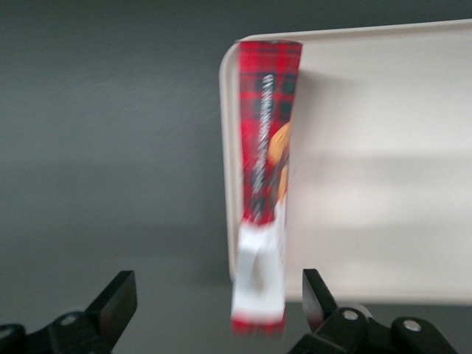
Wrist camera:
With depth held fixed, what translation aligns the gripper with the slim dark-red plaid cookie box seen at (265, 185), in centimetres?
Needs 3 cm to the right and 4 cm up to point at the slim dark-red plaid cookie box.

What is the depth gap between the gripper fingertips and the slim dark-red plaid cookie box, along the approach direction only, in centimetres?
4 cm more.

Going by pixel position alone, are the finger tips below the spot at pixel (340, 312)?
No.

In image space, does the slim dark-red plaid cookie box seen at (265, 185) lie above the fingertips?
Yes.

